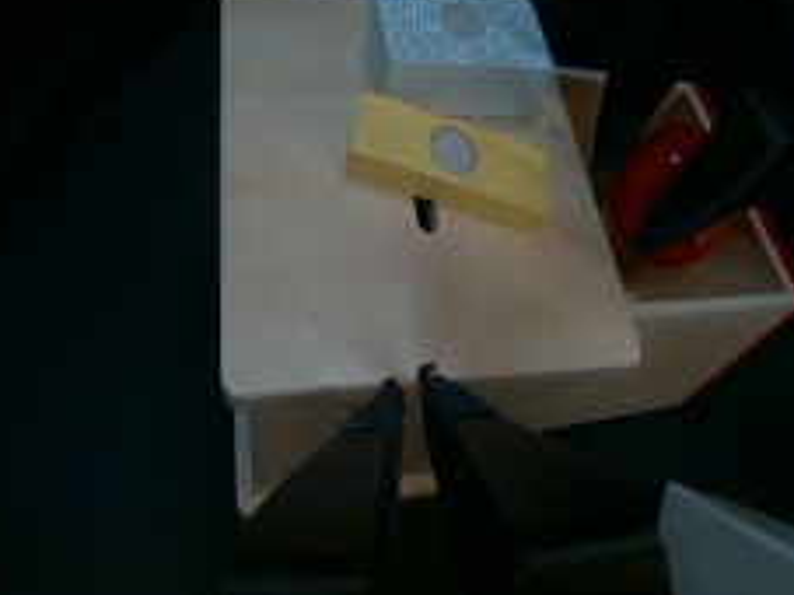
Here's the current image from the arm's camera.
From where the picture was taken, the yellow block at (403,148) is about 7.7 in away.
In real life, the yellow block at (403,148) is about 2.8 in long.
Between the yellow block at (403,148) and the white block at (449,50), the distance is 1.4 in.
